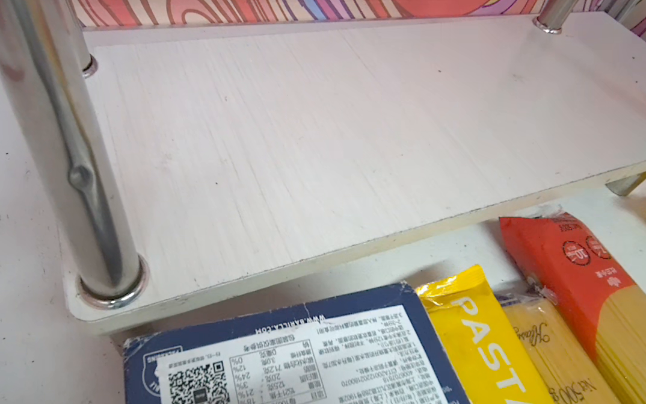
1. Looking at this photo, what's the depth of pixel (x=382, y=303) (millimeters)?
About 194 millimeters.
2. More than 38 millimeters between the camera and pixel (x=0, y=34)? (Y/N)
Y
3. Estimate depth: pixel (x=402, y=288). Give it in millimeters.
Its depth is about 204 millimeters.
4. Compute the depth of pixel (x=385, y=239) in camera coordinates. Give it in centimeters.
23.5 centimeters or so.
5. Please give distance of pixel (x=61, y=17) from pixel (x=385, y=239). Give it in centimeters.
That's roughly 17.9 centimeters.
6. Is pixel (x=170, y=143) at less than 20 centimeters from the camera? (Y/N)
N
